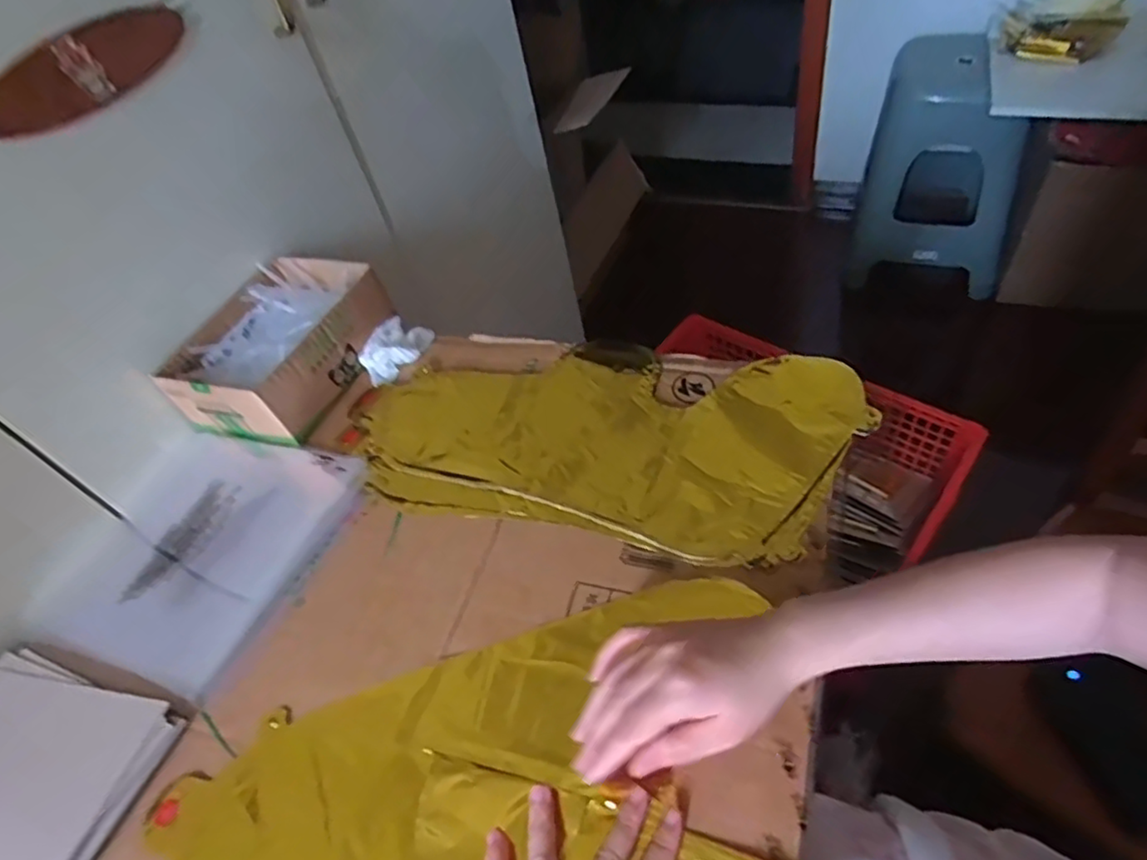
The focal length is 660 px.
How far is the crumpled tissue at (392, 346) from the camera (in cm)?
65.2
